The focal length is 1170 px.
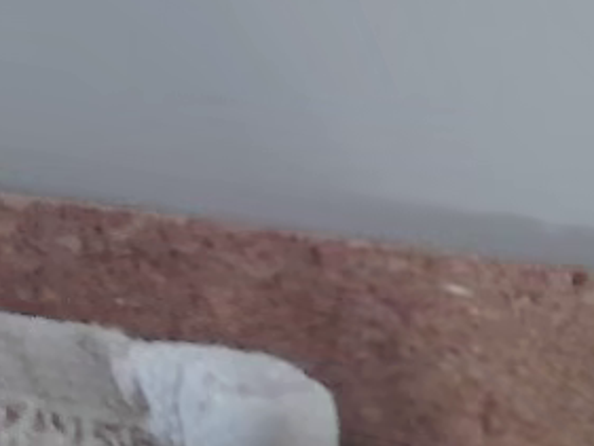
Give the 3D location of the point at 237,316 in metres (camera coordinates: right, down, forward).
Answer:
(-0.005, 0.009, 0.108)

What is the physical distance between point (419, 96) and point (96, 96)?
0.103ft

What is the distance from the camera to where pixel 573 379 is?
0.104 meters

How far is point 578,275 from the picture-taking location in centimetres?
10.5

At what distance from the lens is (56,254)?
0.361 ft

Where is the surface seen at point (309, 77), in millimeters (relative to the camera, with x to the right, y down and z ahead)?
(1, -14, 110)

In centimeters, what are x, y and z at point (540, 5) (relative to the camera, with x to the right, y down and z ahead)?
(2.3, -2.1, 10.7)

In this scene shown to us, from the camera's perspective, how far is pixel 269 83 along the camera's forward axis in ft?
0.362

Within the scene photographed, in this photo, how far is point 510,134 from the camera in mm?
107

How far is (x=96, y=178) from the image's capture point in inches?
4.43

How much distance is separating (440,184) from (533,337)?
1.7 cm

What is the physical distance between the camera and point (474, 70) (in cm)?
10.8

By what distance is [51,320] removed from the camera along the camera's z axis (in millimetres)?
109

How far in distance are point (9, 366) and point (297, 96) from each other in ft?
0.122

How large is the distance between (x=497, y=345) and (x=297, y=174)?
0.081ft

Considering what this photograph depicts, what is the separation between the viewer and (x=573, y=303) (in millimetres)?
104

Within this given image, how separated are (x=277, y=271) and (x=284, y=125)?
0.046ft
